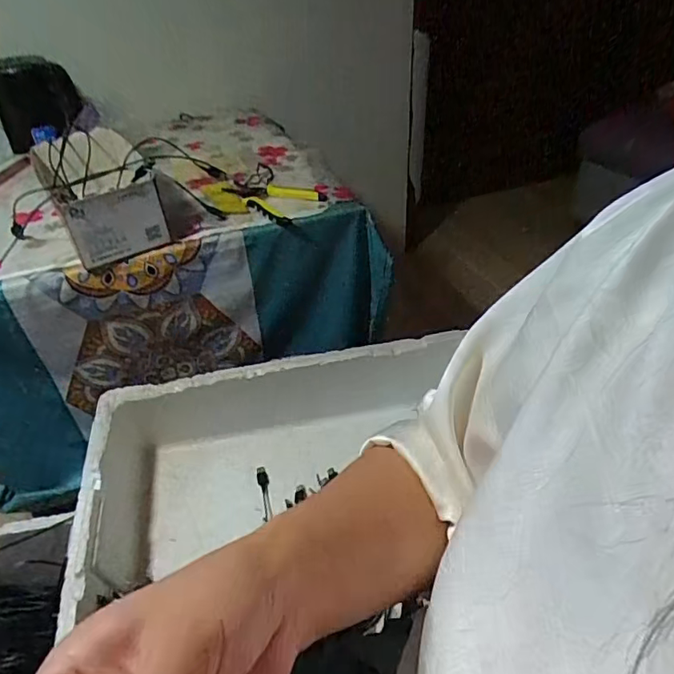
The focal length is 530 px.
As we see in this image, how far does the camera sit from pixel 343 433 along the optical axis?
0.881m

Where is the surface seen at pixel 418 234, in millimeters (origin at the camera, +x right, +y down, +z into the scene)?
(160, -202, 1050)

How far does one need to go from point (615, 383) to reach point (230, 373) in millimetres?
642

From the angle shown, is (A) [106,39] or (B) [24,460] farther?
(A) [106,39]

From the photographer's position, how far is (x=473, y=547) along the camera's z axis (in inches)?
9.85

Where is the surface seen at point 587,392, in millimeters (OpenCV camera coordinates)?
(107, 24, 227)

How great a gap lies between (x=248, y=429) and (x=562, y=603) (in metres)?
0.699

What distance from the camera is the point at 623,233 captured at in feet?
0.817

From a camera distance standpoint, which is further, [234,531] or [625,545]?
[234,531]

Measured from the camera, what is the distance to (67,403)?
817 mm

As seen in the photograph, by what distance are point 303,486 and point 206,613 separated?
65.0 cm

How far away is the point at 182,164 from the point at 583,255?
0.743m

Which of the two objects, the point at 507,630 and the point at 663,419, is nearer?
the point at 663,419

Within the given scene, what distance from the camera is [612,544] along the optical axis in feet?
0.660

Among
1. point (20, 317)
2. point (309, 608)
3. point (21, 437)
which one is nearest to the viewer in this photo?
point (309, 608)

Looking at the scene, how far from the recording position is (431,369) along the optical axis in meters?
0.854

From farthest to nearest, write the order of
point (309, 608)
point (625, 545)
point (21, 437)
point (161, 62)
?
point (161, 62) → point (21, 437) → point (309, 608) → point (625, 545)

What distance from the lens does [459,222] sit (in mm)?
1035

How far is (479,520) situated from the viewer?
0.252 metres

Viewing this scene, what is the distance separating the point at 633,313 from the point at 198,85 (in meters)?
1.001

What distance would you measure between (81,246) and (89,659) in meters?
0.601

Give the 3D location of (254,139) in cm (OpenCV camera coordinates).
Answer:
(-15.5, -37.2, 100.8)

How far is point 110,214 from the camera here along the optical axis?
673mm
